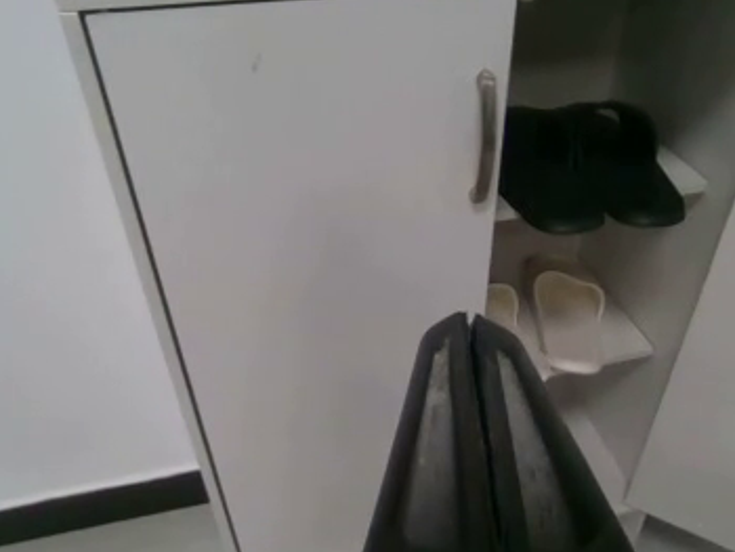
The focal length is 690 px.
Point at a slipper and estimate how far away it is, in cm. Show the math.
Pixel: (568, 296)
Edges: (536, 314), (601, 314)
Apparent span = 601 - 536 = 65 px
Actual span: about 6.9 cm
Distance = focal length * actual span / apparent span = 690 * 6.9 / 65 = 73.2 cm
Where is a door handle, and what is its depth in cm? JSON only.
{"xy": [484, 76], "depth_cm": 38.6}
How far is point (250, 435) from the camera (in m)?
0.516
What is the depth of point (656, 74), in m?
0.614
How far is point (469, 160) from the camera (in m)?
0.422
